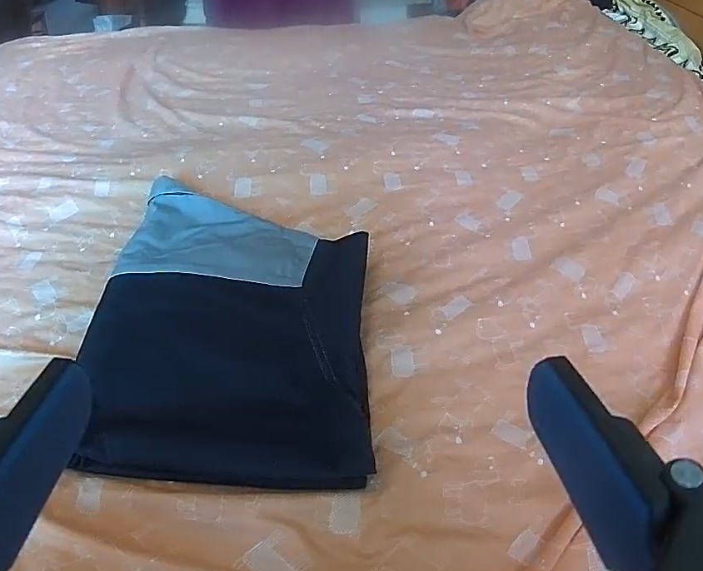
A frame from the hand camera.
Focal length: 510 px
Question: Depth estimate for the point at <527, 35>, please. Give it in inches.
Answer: 40.7 in

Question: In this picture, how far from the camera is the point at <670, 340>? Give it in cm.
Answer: 47.0 cm

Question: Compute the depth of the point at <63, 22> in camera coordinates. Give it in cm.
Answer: 317.0 cm

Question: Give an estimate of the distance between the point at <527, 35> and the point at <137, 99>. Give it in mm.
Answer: 881 mm

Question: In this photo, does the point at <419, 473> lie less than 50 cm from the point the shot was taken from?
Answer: yes

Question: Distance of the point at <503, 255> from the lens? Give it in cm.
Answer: 58.1 cm

